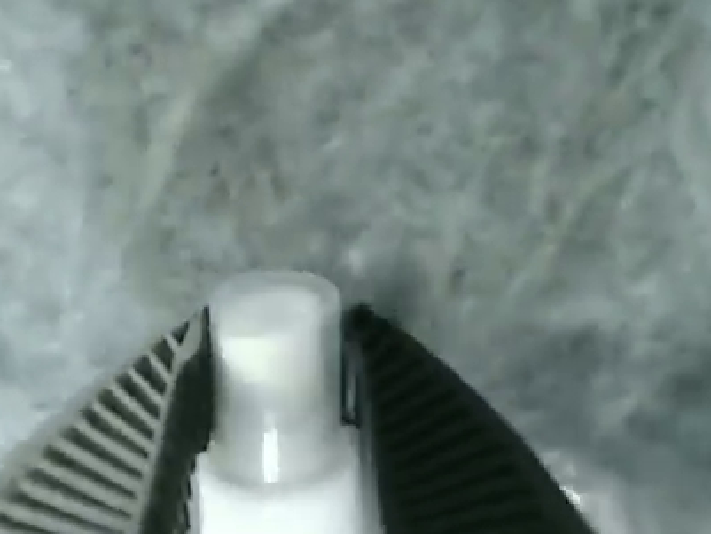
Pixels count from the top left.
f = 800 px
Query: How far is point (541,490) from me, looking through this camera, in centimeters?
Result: 9.2 cm
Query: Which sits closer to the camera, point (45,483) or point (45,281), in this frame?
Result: point (45,483)
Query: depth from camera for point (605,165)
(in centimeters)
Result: 11.5 cm
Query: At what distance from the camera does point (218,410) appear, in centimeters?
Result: 11.8 cm
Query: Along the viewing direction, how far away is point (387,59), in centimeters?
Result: 10.9 cm
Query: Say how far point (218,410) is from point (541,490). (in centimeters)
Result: 4.9 cm
